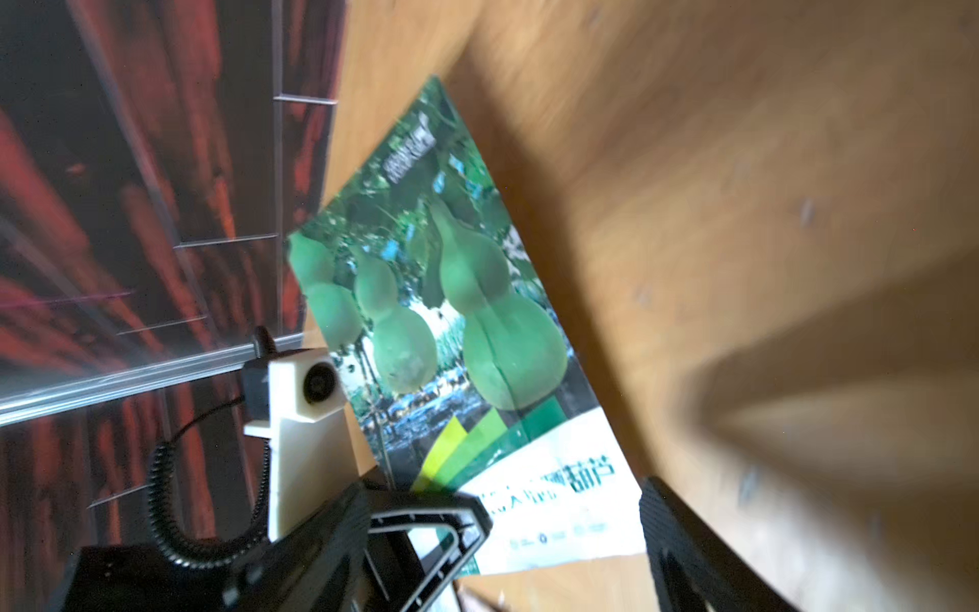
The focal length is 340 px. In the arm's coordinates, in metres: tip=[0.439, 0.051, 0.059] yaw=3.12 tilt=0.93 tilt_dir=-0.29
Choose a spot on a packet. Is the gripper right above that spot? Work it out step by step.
Packet: at (449, 316)
Where the gripper would land: (582, 445)
Gap right in the image: about -0.051 m
Gap up in the image: about 0.035 m
Image right, in the arm's axes = (cos(yaw), sin(yaw)) = (cos(3.12), sin(3.12)) = (-1.000, 0.022)
Image up, in the arm's axes = (-sin(yaw), cos(yaw)) = (-0.022, -1.000)
Move = gap right * image right + gap up * image up = -0.051 * (-1.000, 0.022) + 0.035 * (-0.022, -1.000) = (0.050, -0.036) m
Target = tip + move = (0.439, 0.051) + (0.050, -0.036) = (0.489, 0.015) m
Length of the move = sqrt(0.050^2 + (-0.036)^2) = 0.062 m
Lined up (within 0.02 m)? 0.062 >= 0.02, so no
